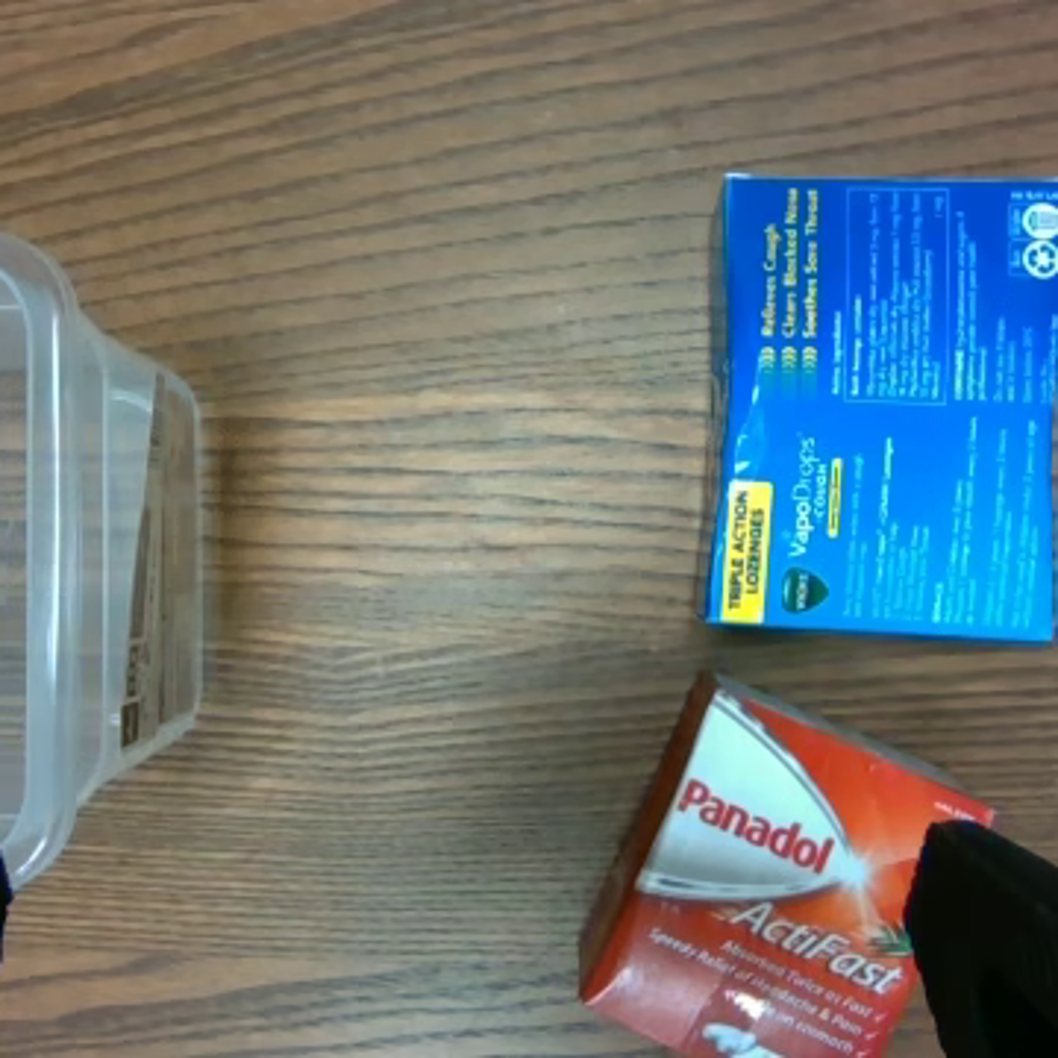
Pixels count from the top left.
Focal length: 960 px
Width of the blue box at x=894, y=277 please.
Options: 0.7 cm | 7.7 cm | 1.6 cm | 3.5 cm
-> 7.7 cm
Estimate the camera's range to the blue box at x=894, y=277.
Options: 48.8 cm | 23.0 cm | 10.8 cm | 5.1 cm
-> 23.0 cm
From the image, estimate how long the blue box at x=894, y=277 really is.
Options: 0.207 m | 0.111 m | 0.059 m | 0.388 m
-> 0.111 m
